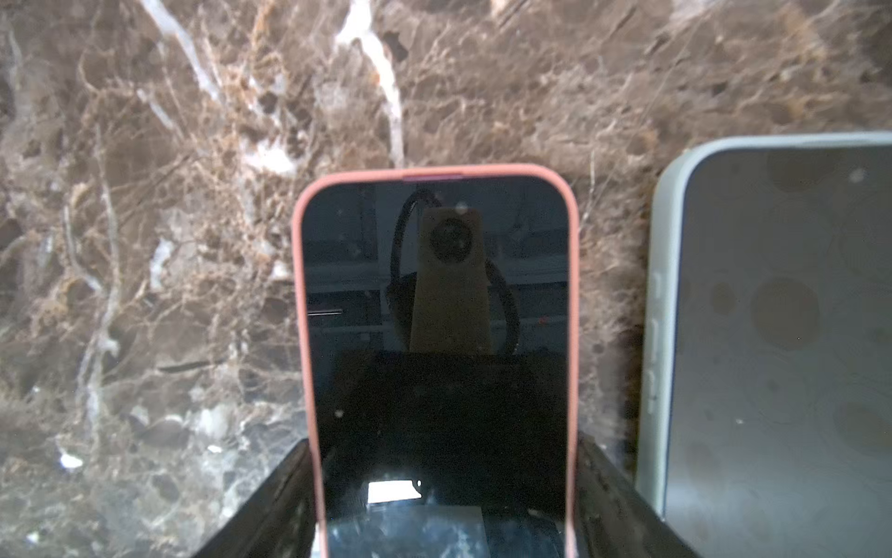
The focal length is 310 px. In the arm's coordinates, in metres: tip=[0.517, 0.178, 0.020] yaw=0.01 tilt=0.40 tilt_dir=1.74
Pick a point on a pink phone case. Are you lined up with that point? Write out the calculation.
Pink phone case: pixel (397, 175)
Where the gripper would land: (442, 454)
Error right in the image ≈ -0.012 m
Error up in the image ≈ 0.076 m
Image right, in the arm's axes = (cos(yaw), sin(yaw)) = (cos(0.01), sin(0.01)) = (1.000, 0.010)
Image up, in the arm's axes = (-sin(yaw), cos(yaw)) = (-0.010, 1.000)
Move = error right × image right + error up × image up = -0.012 × (1.000, 0.010) + 0.076 × (-0.010, 1.000) = (-0.013, 0.076) m
Goal = tip + move = (0.517, 0.178) + (-0.013, 0.076) = (0.504, 0.254) m
Distance to move = √((-0.013)² + 0.076²) = 0.077 m
Lined up (within 0.02 m)? 0.077 ≥ 0.02, so no
